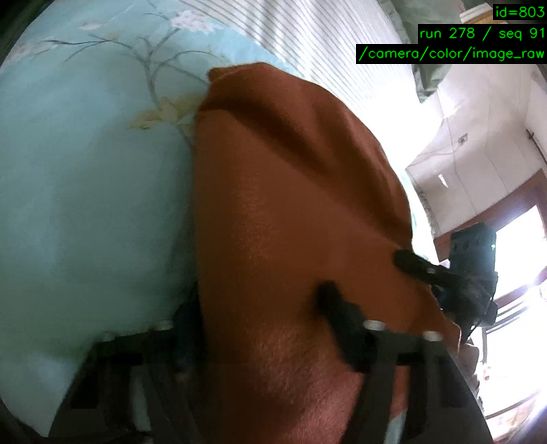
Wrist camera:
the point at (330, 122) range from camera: 154mm
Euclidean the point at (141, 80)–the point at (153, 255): 116mm
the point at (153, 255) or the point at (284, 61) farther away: the point at (284, 61)
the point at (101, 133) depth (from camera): 75mm
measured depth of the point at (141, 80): 94mm
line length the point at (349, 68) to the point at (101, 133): 379mm
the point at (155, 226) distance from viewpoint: 88mm
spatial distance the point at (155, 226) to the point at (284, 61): 297mm
